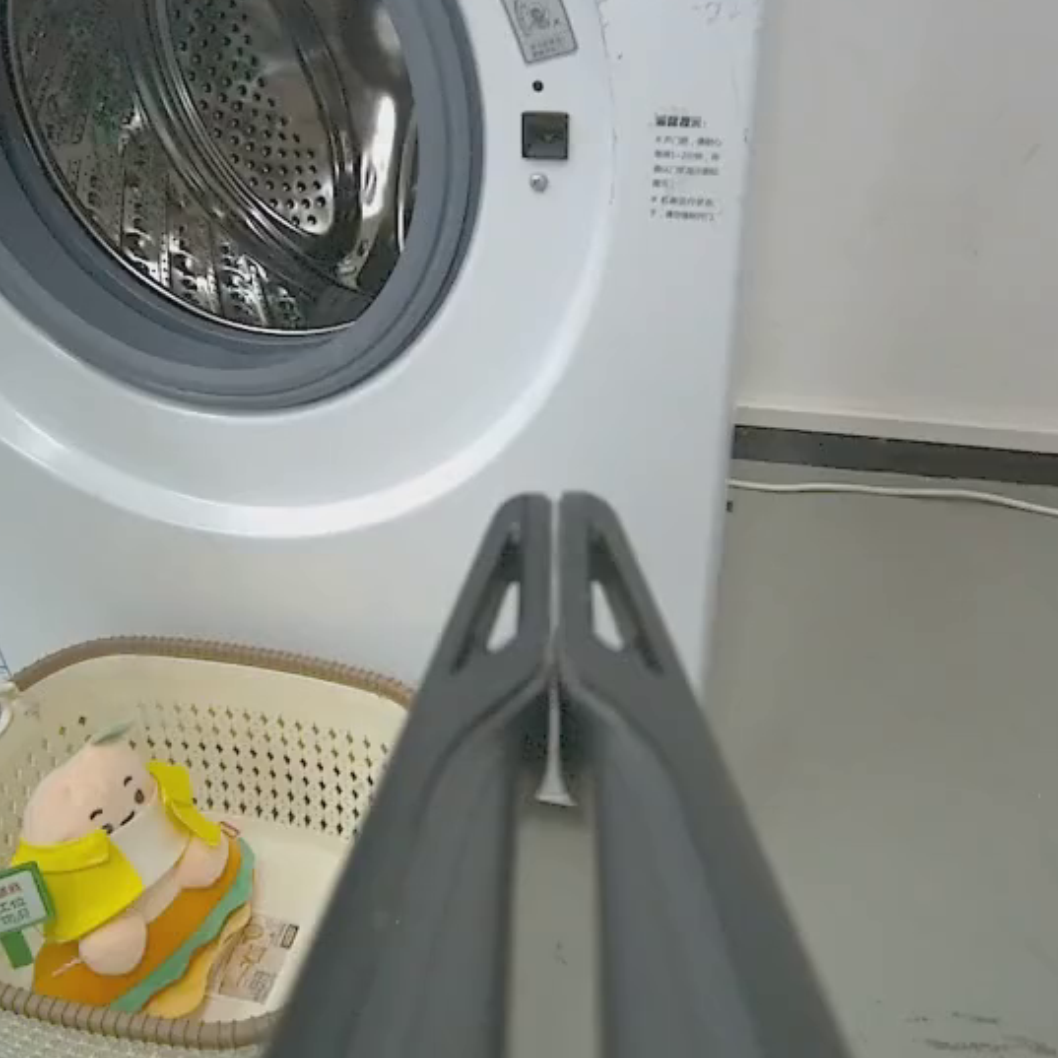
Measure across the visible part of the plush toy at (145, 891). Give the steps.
Physical span: about 13.2 cm
Opposite edges: (19, 832), (223, 928)
Span in pixels = sqrt((223 - 19)^2 + (928 - 832)^2) = 225 px
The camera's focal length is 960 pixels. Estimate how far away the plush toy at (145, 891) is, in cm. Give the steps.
Depth = focal length * physical span / span in pixels = 960 * 13.2 / 225 = 56.3 cm
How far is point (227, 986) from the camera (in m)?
0.581
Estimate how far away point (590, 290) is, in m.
0.473
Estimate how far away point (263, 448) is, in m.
0.587
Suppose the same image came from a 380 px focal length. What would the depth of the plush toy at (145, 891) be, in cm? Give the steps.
Depth = focal length * physical span / span in pixels = 380 * 13.2 / 225 = 22.3 cm
